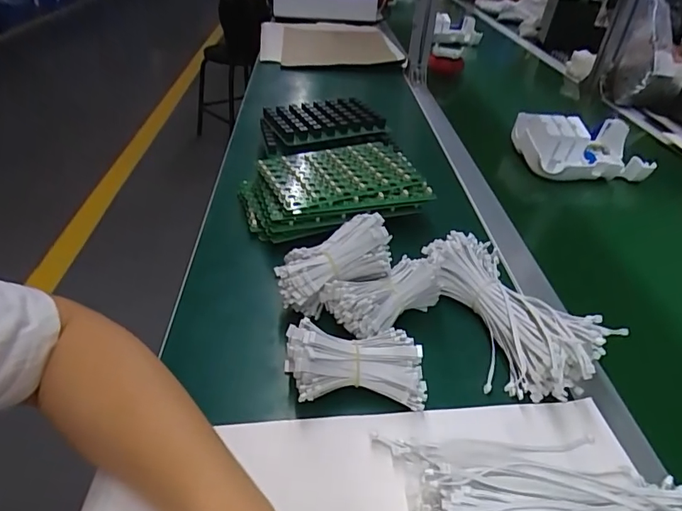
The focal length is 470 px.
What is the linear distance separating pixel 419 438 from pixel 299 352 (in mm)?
108

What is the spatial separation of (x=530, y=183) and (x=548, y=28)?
0.823 metres

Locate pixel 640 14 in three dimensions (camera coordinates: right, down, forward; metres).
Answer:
(0.621, -0.499, 0.981)

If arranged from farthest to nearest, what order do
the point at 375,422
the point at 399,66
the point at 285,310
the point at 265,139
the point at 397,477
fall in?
the point at 399,66 → the point at 265,139 → the point at 285,310 → the point at 375,422 → the point at 397,477

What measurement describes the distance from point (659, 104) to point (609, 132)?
0.349m

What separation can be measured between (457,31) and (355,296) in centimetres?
117.9

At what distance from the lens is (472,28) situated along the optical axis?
1.321 metres

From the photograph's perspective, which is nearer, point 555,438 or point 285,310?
point 555,438

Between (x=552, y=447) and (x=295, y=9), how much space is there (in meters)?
1.421

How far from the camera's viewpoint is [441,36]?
1322 mm

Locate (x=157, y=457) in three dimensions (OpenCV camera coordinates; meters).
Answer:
(-0.107, 0.118, 0.276)

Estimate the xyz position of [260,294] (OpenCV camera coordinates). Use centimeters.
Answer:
(-8.4, 4.0, 49.2)

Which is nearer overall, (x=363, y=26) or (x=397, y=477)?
(x=397, y=477)

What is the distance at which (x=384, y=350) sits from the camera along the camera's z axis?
0.374 m

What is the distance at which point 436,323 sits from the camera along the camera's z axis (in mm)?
461

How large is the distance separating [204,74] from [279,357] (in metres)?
2.243

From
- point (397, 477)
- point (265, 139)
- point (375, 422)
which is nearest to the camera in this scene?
point (397, 477)

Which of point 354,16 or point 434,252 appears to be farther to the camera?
point 354,16

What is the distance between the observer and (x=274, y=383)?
392mm

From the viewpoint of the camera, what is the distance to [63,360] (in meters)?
0.333

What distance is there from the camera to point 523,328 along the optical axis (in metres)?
0.402

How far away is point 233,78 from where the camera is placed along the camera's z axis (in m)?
2.212

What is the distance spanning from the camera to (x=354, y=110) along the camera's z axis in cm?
72.5
